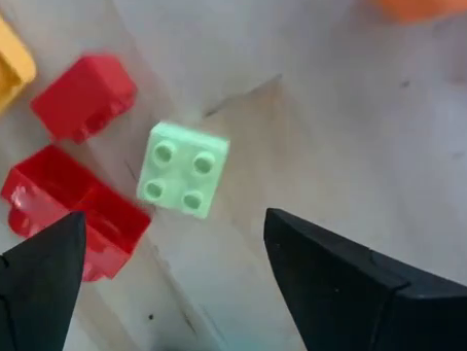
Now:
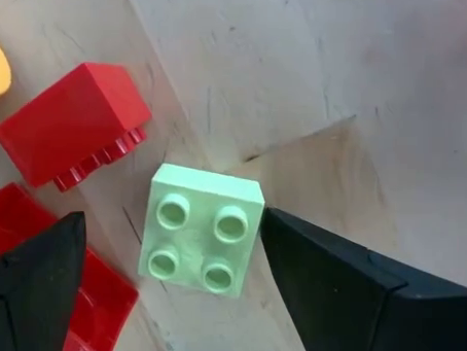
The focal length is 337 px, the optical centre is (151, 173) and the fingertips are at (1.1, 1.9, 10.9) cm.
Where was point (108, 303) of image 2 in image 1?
[119, 224]
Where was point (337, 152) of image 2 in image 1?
[272, 104]
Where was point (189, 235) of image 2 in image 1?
[173, 170]
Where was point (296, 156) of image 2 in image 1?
[243, 109]
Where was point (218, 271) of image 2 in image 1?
[192, 197]
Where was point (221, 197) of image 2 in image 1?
[198, 145]
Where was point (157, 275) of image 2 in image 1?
[150, 197]
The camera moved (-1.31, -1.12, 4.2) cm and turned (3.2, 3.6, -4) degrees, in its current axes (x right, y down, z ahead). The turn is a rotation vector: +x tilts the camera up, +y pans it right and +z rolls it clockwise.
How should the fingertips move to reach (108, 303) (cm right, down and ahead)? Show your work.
In image 1: (119, 224)
Lens distortion: small
Corrected for the turn = (119, 224) rotated by (-3.2, -3.6, 4) degrees = (93, 241)
Disparity in y = 241 - 303 = -62 px
Pixels from centre = 241 - 173 = 68 px
Depth = (focal length · move down - pixels from centre · move ahead) / disparity = (337 · (-1.12) - 68 · 4.2) / (-62) = (-377.44 - 285.6) / (-62) = -663.04 / (-62) = 10.7 cm
Right of the camera = (x - centre x) · depth / focal length = (108 - 151) · 10.7 / 337 = -1.4 cm
Down from the camera = (y - centre y) · depth / focal length = (303 - 173) · 10.7 / 337 = 4.1 cm
From the fingertips = (right, down, depth) - fingertips = (-1.4, 4.1, 10.7) - (1.1, 1.9, 10.9) = (-2.5, 2.2, -0.2) cm
Is that point where the fingertips would close? no
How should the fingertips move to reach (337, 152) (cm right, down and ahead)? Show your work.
In image 1: (272, 104)
Lens distortion: small
Corrected for the turn = (272, 104) rotated by (-3.2, -3.6, 4) degrees = (251, 132)
Disparity in x = 251 - 337 = -86 px
Pixels from centre = 251 - 151 = 100 px
Depth = (focal length · move right - pixels from centre · move ahead) / disparity = (337 · (-1.31) - 100 · 4.2) / (-86) = (-441.47 - 420) / (-86) = -861.47 / (-86) = 10.0 cm
Right of the camera = (x - centre x) · depth / focal length = (337 - 151) · 10.0 / 337 = 5.5 cm
Down from the camera = (y - centre y) · depth / focal length = (152 - 173) · 10.0 / 337 = -0.6 cm
From the fingertips = (right, down, depth) - fingertips = (5.5, -0.6, 10.0) - (1.1, 1.9, 10.9) = (4.4, -2.5, -0.9) cm
Is that point where the fingertips would close? no
